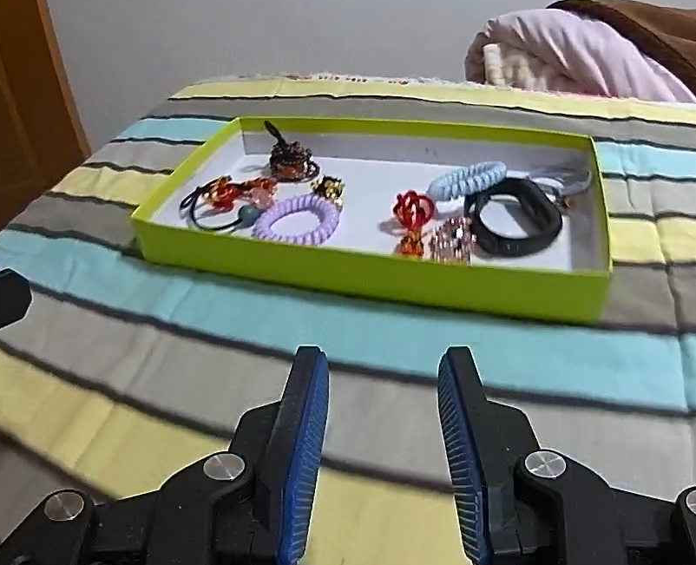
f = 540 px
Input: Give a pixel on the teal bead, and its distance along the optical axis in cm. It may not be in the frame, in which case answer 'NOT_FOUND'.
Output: (248, 215), 34.3 cm
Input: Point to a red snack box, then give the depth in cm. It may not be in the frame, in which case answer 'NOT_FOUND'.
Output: NOT_FOUND
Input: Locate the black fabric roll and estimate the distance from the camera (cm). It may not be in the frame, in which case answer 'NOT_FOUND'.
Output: NOT_FOUND
